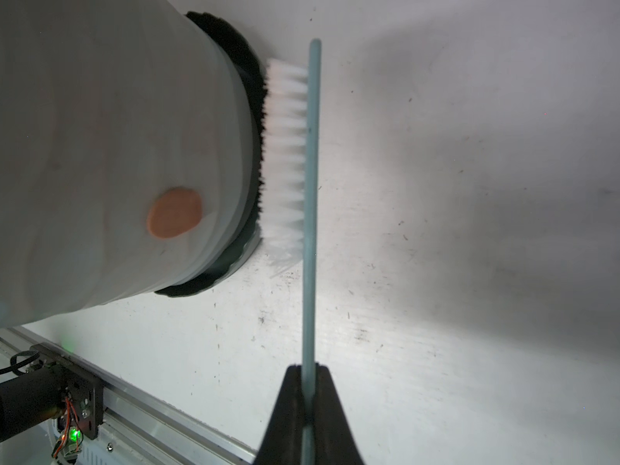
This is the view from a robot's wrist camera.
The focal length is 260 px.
**distance from camera to the spot at column 374, row 252?
[1] 101 mm
[2] 59 mm
[3] 294 mm
[4] 172 mm**
[4]

**For the log: distance between the spot at column 457, row 372 and the spot at column 489, row 423?
[1] 11 mm
[2] 17 mm
[3] 28 mm
[4] 46 mm**
[3]

**What depth would a depth sensor at the camera report for the spot at column 575, row 144?
[1] 132 mm
[2] 289 mm
[3] 634 mm**
[1]

**How far off is the spot at column 457, row 372 from whoever took this picture?
[1] 674 mm
[2] 155 mm
[3] 323 mm**
[2]

**What distance separates the spot at column 569, row 309 from the camera?
[1] 93 mm
[2] 64 mm
[3] 134 mm
[4] 44 mm**
[3]

**What's the depth to the spot at column 513, row 84?
[1] 201 mm
[2] 141 mm**
[2]

